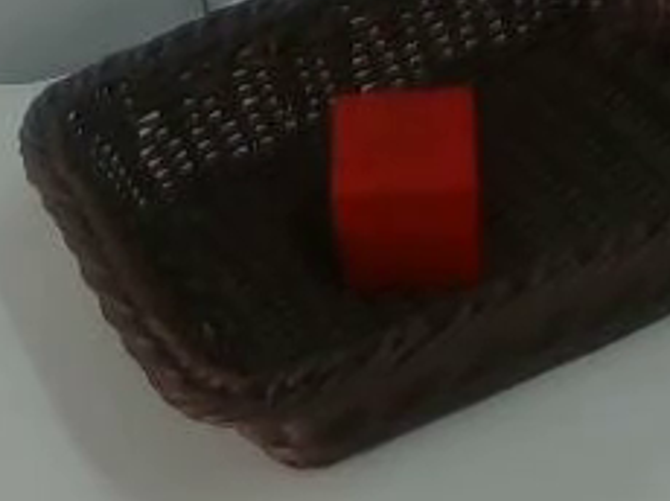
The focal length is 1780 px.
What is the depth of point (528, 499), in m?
0.58
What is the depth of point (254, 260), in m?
0.66
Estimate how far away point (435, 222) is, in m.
0.60
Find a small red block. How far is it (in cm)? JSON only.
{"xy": [406, 176], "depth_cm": 59.8}
